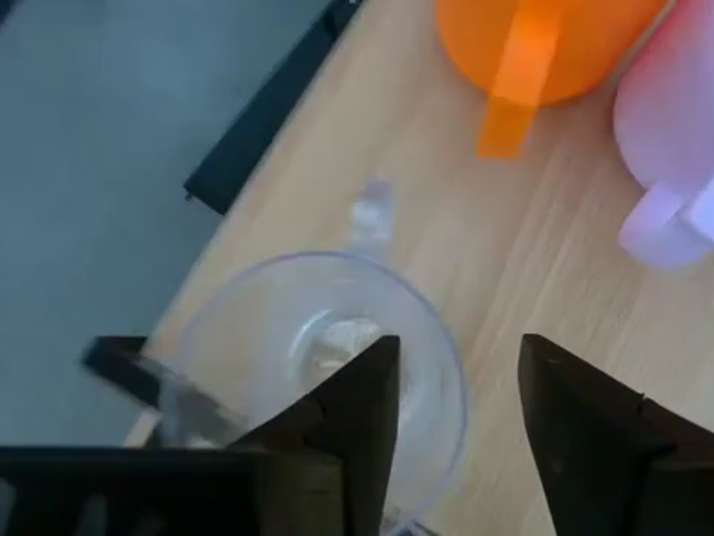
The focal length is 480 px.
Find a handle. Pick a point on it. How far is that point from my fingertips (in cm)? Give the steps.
Where the fingertips would meet: at (463, 357), depth ≈ 11.0 cm
Handle: at (531, 39), depth ≈ 14.7 cm
Ahead = object depth − fingertip depth = 14.7 − 11.0 = 3.7 cm
Right of the fingertips ≈ 2.4 cm
Down from the fingertips ≈ -9.1 cm
Total distance = √(ahead² + right² + down²) = √(3.7² + 2.4² + (-9.1)²) = 10.1 cm
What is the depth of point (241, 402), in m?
0.19
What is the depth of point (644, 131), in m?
0.18
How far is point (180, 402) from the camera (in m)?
0.17
